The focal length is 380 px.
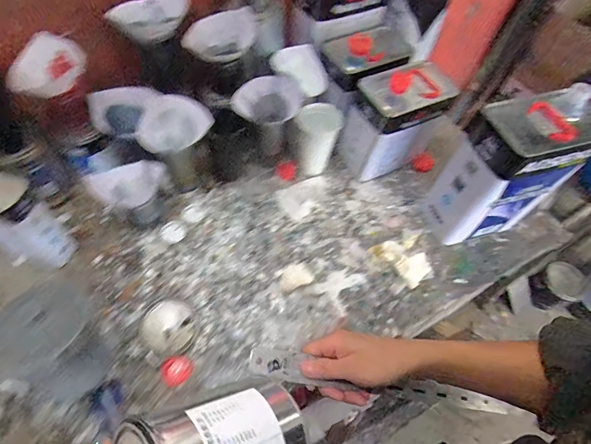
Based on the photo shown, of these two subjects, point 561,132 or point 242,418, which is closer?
point 242,418

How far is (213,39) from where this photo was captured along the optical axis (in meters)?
0.687

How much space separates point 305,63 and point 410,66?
0.206 m

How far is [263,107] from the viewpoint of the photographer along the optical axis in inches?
29.55

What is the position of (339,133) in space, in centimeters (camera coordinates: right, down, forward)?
(8.8, -17.9, 78.0)

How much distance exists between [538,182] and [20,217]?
0.821 m

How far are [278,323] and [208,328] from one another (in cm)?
11.7

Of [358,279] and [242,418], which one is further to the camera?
[358,279]

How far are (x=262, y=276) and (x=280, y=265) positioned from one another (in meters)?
0.042

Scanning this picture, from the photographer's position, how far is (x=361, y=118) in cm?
74.4

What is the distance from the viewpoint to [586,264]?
5.052 feet

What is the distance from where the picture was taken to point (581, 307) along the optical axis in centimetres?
154.8

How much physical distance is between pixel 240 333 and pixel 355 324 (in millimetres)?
196

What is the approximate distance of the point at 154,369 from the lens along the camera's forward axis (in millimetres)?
577

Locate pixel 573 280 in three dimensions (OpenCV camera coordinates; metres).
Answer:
(1.041, 0.221, 1.516)

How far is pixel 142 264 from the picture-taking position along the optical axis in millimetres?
670

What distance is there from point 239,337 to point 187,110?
15.84 inches

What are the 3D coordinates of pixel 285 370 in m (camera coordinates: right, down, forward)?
(-0.013, 0.168, 0.429)

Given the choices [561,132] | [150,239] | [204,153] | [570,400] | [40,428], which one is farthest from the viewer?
[204,153]

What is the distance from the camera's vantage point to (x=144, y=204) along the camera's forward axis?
2.265 ft

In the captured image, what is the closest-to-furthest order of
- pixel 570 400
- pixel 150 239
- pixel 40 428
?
1. pixel 570 400
2. pixel 40 428
3. pixel 150 239

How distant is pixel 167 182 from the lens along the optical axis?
72.2cm
